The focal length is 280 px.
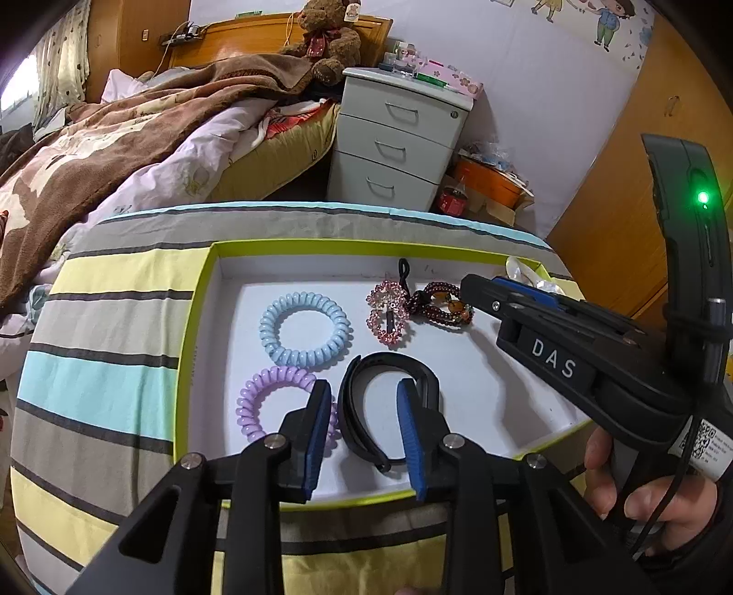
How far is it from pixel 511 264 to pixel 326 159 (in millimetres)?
932

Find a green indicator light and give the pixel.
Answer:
(702, 198)

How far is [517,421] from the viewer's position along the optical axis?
0.539 ft

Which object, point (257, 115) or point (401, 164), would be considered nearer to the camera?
point (257, 115)

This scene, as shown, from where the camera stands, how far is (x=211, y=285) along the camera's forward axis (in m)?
0.158

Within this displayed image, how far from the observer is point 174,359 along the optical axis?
143 millimetres

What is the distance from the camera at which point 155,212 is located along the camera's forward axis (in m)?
0.213

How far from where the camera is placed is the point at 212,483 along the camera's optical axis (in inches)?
2.42

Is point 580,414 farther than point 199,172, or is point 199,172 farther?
point 199,172

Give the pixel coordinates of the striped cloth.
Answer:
(101,366)

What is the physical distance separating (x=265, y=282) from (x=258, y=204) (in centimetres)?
10.2

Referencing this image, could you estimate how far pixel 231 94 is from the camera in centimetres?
47.9

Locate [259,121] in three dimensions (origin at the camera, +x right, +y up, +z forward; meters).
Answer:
(-0.281, 0.528, 0.599)

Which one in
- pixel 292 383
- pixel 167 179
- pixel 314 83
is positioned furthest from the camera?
pixel 314 83

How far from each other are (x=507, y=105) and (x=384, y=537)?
1377 mm

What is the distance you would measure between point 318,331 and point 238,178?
1.885 ft

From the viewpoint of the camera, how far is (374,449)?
0.421 feet

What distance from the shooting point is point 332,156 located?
868 millimetres

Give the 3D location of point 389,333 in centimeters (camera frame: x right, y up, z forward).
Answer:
(1.7, -1.2, 18.1)
